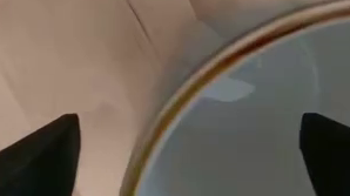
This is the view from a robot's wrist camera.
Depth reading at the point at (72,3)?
~168 mm
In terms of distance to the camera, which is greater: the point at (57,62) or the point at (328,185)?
the point at (57,62)
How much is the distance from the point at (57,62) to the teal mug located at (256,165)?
~106 mm
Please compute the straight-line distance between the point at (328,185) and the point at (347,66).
~93 mm
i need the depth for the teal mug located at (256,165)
~187 mm
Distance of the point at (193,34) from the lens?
~175 mm
